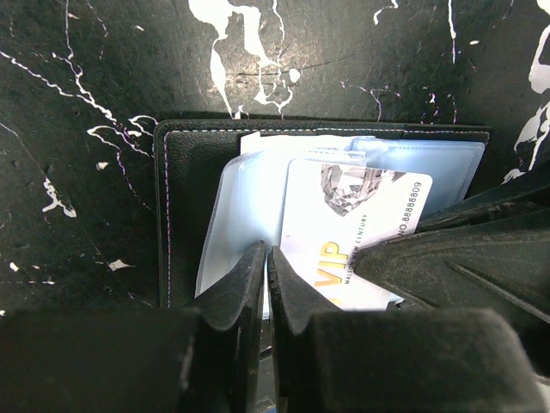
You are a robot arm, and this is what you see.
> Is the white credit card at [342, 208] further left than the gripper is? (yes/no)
No.
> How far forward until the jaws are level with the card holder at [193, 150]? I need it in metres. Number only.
0.010
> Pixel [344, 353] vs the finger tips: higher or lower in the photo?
Lower.
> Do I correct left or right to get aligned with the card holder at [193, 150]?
left
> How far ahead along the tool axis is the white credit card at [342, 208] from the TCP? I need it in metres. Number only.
0.008
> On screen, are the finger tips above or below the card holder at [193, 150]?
Below.
